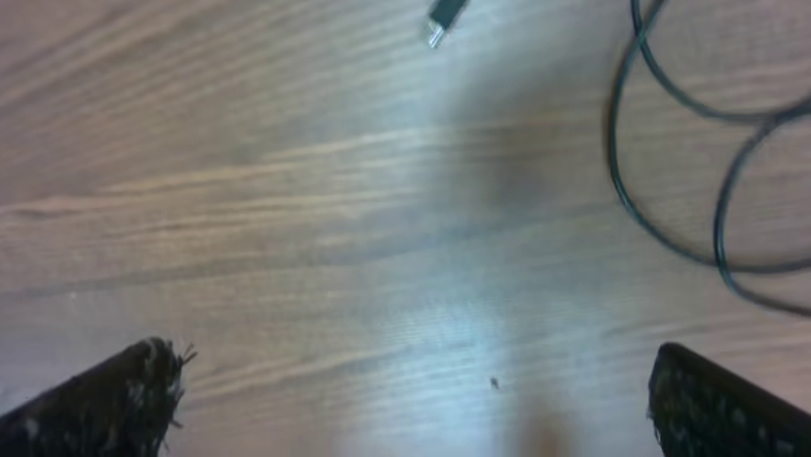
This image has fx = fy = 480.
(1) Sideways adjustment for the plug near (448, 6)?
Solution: Right by 15 millimetres.
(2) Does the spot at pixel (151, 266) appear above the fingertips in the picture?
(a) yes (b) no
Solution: a
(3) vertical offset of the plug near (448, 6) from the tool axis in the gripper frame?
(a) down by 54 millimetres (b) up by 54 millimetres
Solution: b
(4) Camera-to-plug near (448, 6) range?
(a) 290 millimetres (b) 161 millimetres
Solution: a
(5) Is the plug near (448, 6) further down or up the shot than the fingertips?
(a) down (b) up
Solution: b
